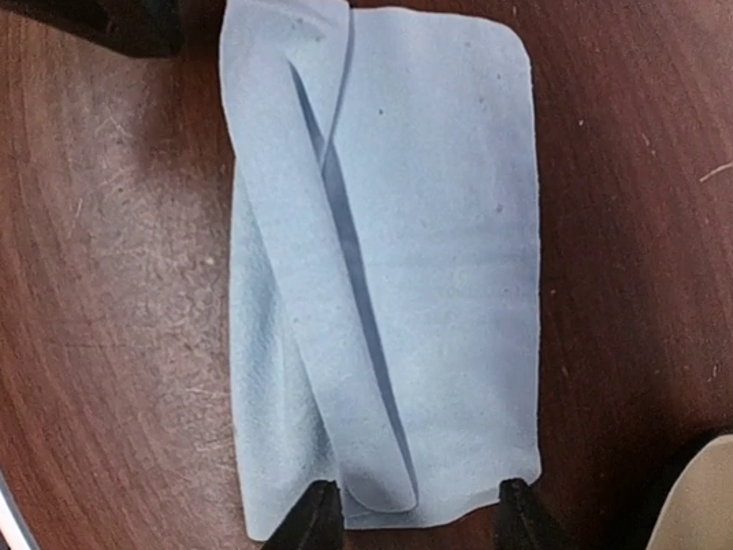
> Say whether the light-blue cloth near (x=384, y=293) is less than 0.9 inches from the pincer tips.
no
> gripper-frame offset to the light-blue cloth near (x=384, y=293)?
0.3 inches to the left, then 1.4 inches up, then 1.3 inches forward
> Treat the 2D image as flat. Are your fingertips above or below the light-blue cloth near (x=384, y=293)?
below
